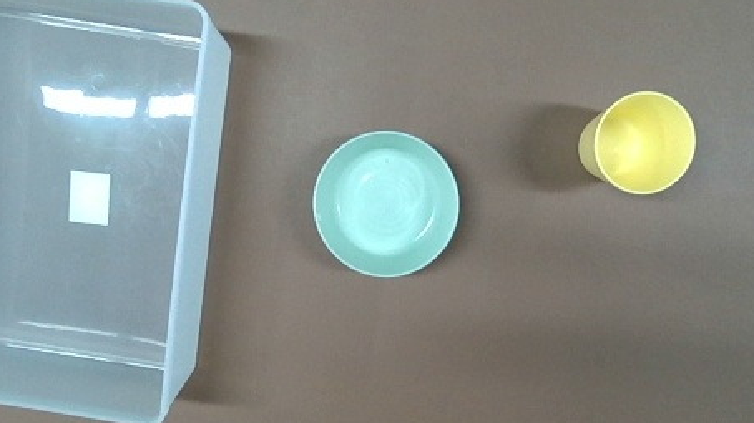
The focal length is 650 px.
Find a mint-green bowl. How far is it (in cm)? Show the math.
Position in the image: (387, 196)
Edges: (314, 204), (459, 204)
Apparent span = 459 − 314 = 145 px
Physical span ≈ 12.0 cm
Distance = focal length × physical span / apparent span = 650 × 12.0 / 145 = 53.8 cm
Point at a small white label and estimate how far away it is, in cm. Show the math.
Position in the image: (88, 188)
Edges: (88, 173), (88, 223)
Apparent span = 223 − 173 = 50 px
Physical span ≈ 4.4 cm
Distance = focal length × physical span / apparent span = 650 × 4.4 / 50 = 57.2 cm
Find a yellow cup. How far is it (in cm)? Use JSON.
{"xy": [638, 146], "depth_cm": 55.4}
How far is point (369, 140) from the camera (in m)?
0.537
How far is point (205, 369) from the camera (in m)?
0.593
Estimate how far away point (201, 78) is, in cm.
46.1
